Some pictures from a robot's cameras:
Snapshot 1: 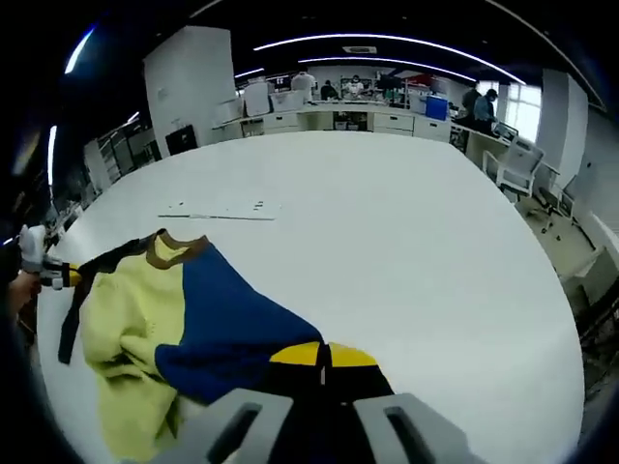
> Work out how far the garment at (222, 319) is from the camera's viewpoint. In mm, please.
147
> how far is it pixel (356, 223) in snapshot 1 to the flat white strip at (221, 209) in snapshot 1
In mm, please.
224
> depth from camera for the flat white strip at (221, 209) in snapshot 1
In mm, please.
311
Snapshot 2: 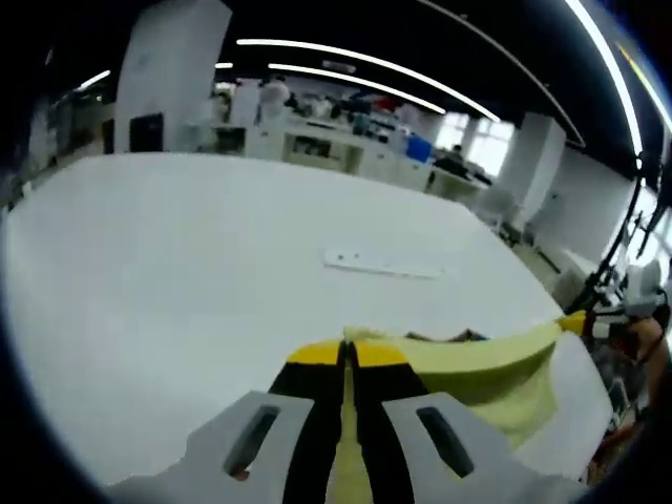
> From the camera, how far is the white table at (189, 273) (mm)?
270
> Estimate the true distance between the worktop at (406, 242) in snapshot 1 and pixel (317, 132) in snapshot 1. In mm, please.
672
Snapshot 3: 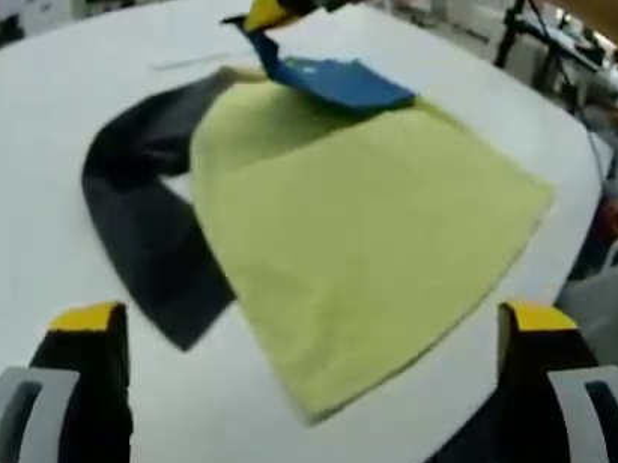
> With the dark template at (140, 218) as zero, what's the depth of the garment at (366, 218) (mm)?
37
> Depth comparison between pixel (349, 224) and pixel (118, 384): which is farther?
pixel (349, 224)
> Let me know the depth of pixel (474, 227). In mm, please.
270
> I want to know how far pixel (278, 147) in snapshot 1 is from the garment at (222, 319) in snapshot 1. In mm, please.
572
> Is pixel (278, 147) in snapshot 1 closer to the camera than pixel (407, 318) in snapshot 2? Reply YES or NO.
NO
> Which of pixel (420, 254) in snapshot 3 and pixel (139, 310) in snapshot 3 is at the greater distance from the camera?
pixel (420, 254) in snapshot 3
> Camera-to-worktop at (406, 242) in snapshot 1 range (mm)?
224
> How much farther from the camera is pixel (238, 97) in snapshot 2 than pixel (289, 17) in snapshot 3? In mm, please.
1387
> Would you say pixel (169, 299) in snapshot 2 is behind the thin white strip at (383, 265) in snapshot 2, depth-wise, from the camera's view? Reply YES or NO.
NO
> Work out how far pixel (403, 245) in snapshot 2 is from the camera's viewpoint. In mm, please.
494
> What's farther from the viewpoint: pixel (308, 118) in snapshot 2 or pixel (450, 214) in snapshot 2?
pixel (308, 118) in snapshot 2
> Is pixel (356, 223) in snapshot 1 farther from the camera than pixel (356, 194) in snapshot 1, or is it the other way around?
pixel (356, 194) in snapshot 1
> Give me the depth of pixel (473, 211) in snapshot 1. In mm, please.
268
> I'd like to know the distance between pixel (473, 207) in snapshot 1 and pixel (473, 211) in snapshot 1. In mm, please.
16
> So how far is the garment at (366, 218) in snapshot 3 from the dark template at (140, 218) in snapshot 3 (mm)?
185
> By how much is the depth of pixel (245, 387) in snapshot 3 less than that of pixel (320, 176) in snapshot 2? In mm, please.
619
